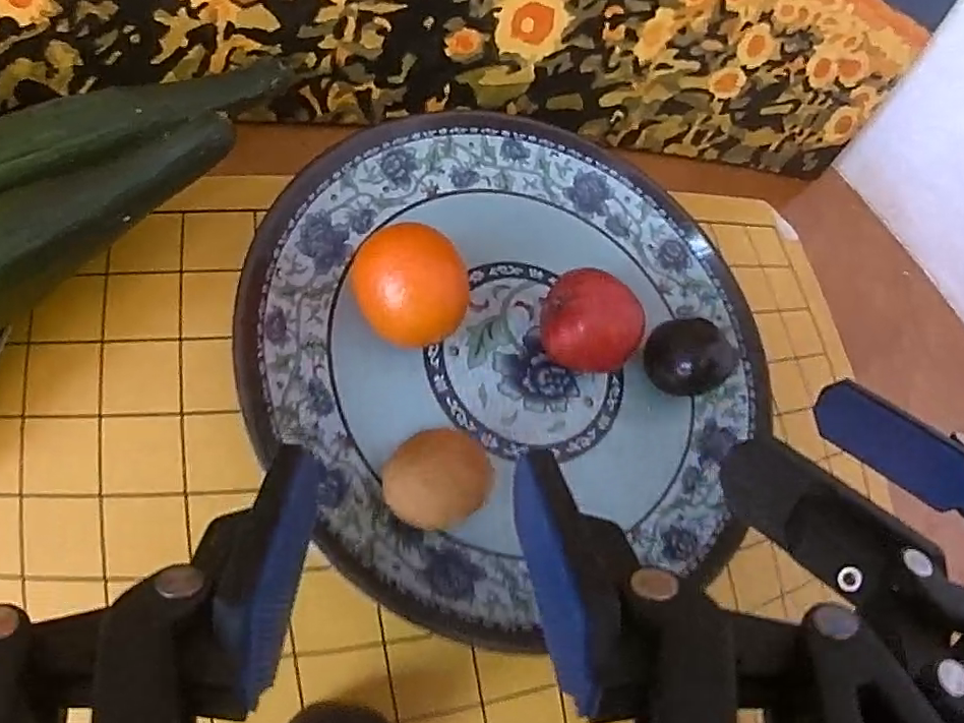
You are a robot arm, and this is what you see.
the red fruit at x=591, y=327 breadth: 3 cm
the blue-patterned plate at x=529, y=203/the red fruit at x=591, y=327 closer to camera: the red fruit
